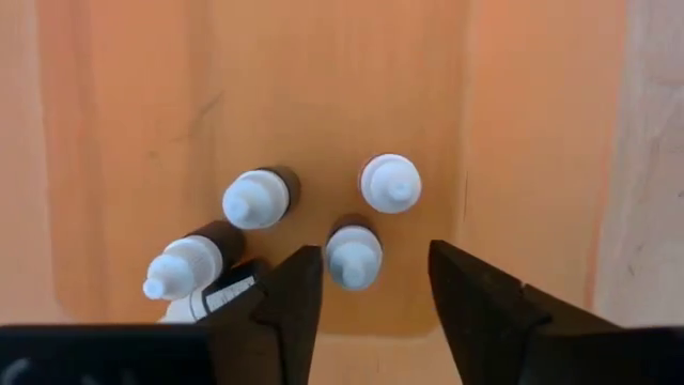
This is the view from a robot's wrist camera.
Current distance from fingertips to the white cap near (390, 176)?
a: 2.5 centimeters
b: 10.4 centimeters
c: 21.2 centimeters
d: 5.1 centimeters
a
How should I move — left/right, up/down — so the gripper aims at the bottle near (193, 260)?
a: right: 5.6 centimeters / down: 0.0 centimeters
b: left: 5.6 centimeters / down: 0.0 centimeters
b
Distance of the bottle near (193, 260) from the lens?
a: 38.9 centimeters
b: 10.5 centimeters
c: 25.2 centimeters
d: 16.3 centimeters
b
